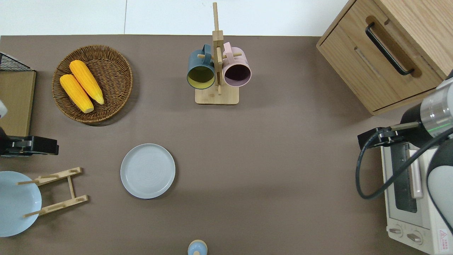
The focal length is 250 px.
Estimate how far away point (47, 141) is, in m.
0.452
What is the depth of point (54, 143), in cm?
47.0
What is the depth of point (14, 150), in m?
0.425
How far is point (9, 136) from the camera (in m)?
0.433
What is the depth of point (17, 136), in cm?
44.1
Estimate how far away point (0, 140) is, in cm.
39.5
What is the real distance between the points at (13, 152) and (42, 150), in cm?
4.6
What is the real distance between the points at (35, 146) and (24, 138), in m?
0.044
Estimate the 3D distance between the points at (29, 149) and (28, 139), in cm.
1.8
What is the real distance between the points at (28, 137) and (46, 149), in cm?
3.9
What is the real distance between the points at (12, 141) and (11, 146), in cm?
0.9
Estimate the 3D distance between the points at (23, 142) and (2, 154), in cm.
4.4
